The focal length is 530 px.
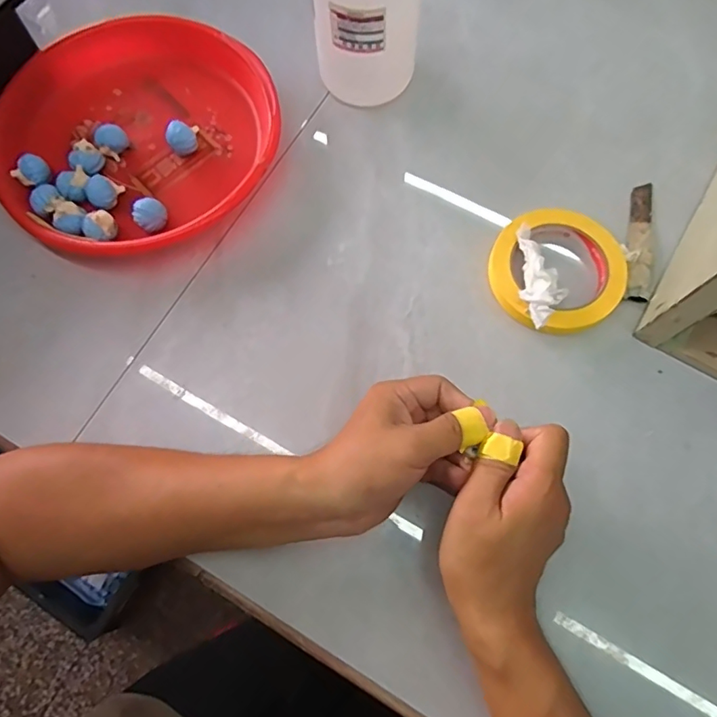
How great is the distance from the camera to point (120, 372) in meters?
0.432

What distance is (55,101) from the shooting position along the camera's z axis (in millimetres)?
498

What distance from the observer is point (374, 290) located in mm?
451

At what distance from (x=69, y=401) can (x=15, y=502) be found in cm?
12.1

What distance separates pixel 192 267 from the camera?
0.460 meters

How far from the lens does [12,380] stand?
434mm

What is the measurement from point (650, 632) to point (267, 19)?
65.2cm

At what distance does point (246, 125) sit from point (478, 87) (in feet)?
0.748

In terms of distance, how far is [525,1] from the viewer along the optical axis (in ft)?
1.800

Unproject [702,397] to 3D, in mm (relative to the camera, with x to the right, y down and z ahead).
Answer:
(269, 30, 414)

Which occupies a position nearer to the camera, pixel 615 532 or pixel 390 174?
pixel 615 532

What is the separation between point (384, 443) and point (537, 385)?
0.555ft

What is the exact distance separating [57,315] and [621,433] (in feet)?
1.555

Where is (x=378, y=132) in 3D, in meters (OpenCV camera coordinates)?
(0.019, -0.218, 0.508)

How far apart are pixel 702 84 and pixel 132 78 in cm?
54.4

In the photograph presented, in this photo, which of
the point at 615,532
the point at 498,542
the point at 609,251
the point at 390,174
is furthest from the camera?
the point at 390,174

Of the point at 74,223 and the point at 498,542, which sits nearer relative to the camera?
the point at 498,542

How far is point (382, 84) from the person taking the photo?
0.480 meters

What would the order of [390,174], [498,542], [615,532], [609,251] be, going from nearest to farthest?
[498,542], [615,532], [609,251], [390,174]

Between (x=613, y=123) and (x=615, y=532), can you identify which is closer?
(x=615, y=532)

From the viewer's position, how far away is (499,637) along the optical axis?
308mm

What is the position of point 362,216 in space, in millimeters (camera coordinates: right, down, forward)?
(4, -129, 480)

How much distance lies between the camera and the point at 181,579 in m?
1.059
